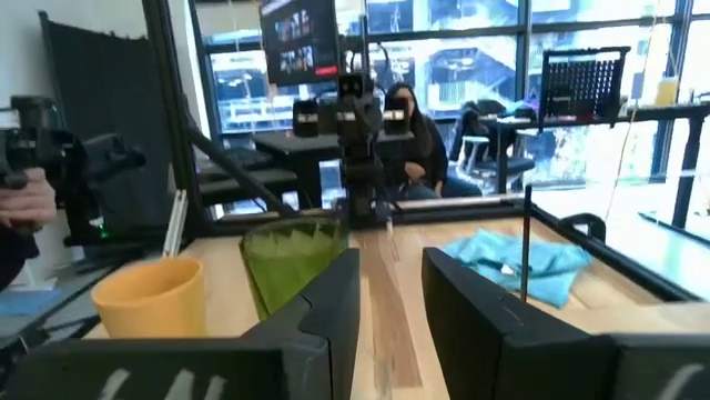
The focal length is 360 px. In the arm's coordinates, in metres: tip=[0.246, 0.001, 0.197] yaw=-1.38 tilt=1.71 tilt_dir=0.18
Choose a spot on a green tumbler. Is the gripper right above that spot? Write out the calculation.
Green tumbler: pixel (290, 265)
Spot straight below the gripper: below the picture
Gap right in the picture ≈ -0.065 m
Gap up in the picture ≈ 0.144 m
Picture right, in the arm's axes = (cos(yaw), sin(yaw)) = (cos(-1.38), sin(-1.38)) = (0.190, -0.982)
Picture up, in the arm's axes = (-sin(yaw), cos(yaw)) = (0.982, 0.190)
Move = gap right × picture right + gap up × picture up = -0.065 × (0.190, -0.982) + 0.144 × (0.982, 0.190) = (0.129, 0.091) m
Goal = tip + move = (0.246, 0.001) + (0.129, 0.091) = (0.375, 0.092) m
Length of the move = √(0.129² + 0.091²) = 0.158 m
Lined up (within 0.02 m)? 0.158 ≥ 0.02, so no
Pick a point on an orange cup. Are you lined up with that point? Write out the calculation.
Orange cup: pixel (151, 311)
Spot straight below the gripper: below the picture
Gap right in the picture ≈ -0.180 m
Gap up in the picture ≈ 0.153 m
Picture right, in the arm's axes = (cos(yaw), sin(yaw)) = (cos(-1.38), sin(-1.38)) = (0.190, -0.982)
Picture up, in the arm's axes = (-sin(yaw), cos(yaw)) = (0.982, 0.190)
Move = gap right × picture right + gap up × picture up = -0.180 × (0.190, -0.982) + 0.153 × (0.982, 0.190) = (0.116, 0.206) m
Goal = tip + move = (0.246, 0.001) + (0.116, 0.206) = (0.362, 0.207) m
Length of the move = √(0.116² + 0.206²) = 0.236 m
Lined up (within 0.02 m)? 0.236 ≥ 0.02, so no
